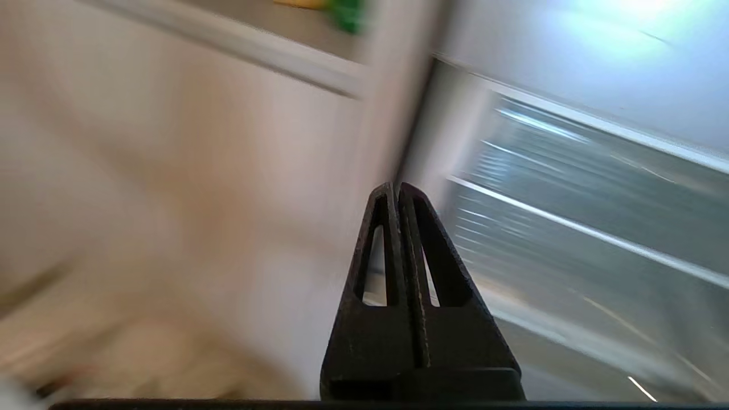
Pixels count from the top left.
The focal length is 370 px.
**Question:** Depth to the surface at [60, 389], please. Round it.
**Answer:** Roughly 102 centimeters from the viewpoint.

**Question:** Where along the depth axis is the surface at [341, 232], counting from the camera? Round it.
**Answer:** The surface at [341, 232] sits about 64 centimeters away.

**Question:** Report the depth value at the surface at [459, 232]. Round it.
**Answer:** 59 centimeters.

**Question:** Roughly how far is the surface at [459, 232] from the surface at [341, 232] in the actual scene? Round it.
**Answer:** 20 centimeters

